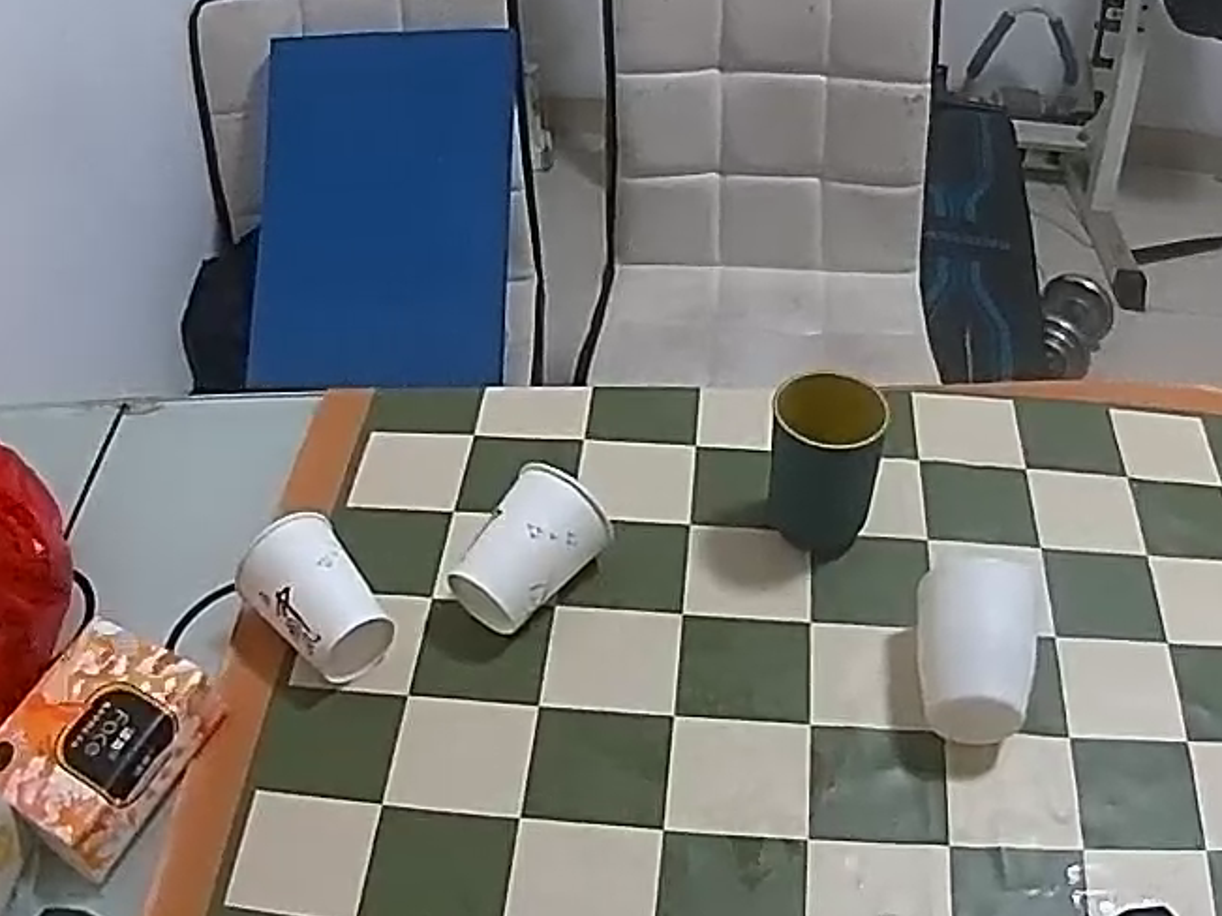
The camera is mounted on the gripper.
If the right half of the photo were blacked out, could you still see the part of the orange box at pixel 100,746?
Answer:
Yes.
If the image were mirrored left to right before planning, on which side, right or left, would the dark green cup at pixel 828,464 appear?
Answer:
Left.
